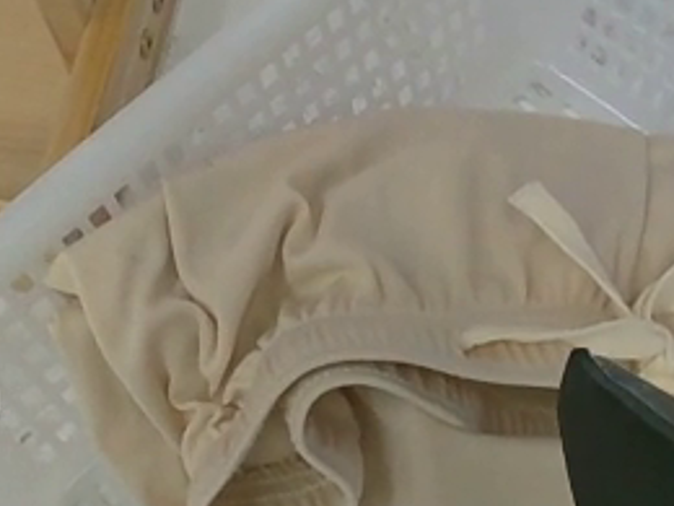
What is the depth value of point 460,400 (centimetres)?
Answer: 28.2 cm
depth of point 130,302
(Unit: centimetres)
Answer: 29.8 cm
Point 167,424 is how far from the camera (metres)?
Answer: 0.313 m
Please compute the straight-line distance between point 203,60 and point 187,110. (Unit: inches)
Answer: 0.7 in
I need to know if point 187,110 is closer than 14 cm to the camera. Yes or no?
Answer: no
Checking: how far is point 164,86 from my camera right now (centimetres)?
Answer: 31.4 cm
